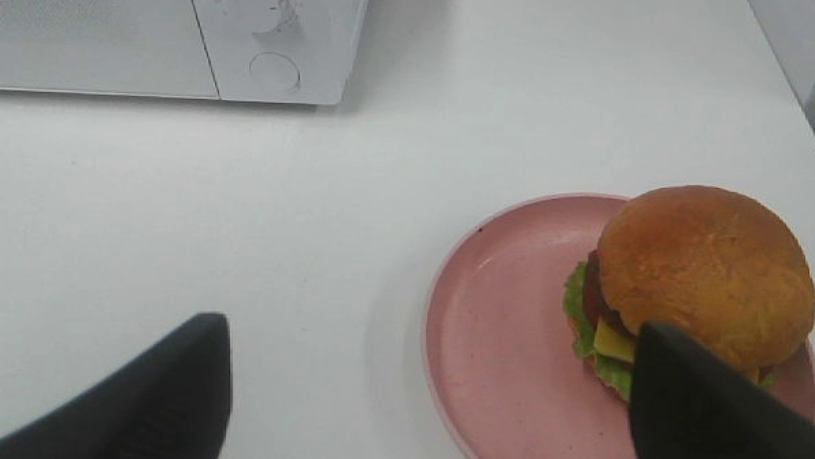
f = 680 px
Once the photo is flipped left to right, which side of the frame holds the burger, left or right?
left
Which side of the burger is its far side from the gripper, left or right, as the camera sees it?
right
